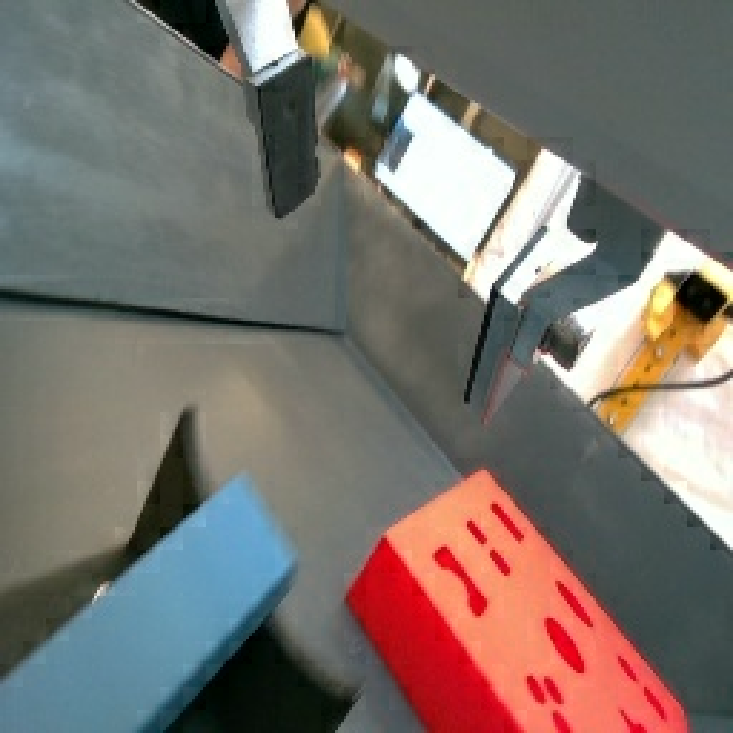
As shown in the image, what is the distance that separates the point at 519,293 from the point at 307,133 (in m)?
0.09

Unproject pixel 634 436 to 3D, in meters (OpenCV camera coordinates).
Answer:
(0.364, 0.069, 0.584)

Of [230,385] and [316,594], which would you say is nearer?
[316,594]

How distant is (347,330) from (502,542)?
1.107 ft

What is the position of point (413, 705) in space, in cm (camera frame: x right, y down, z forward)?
(3.5, 15.9, 27.7)

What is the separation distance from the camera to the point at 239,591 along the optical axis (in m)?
0.16

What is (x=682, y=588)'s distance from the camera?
0.47 metres

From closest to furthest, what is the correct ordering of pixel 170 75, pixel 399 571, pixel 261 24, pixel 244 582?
1. pixel 261 24
2. pixel 244 582
3. pixel 399 571
4. pixel 170 75

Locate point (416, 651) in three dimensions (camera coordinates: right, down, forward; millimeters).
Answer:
(36, 133, 276)

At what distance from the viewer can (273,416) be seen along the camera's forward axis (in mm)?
399

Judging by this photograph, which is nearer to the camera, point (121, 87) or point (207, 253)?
point (121, 87)

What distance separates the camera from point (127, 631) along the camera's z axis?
151 millimetres

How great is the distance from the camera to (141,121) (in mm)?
387

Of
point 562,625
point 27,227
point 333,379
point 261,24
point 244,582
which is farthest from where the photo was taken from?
point 333,379

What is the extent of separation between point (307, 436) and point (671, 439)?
18.83 inches

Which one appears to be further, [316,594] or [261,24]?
[316,594]

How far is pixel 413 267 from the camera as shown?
2.047 feet

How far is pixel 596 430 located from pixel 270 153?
494 mm

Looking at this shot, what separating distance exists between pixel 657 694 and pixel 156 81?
596mm

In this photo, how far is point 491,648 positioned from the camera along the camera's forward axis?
0.898 feet

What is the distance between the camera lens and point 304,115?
0.15m

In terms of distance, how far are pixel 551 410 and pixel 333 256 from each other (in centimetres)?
32.6

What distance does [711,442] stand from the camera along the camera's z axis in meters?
0.55
